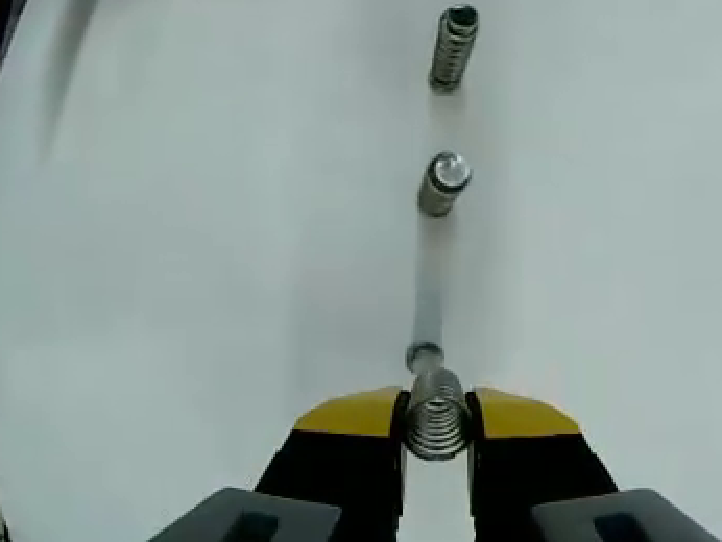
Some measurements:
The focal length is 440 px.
[INFO] point-to-point distance the surface at (92, 317)–the surface at (652, 9): 15 inches
[INFO] point-to-point distance the surface at (136, 280)–the surface at (612, 445): 10 inches
[INFO] point-to-point distance the surface at (514, 228)–the surface at (286, 117): 5 inches
[INFO] the surface at (92, 317) distance from lens: 8 inches
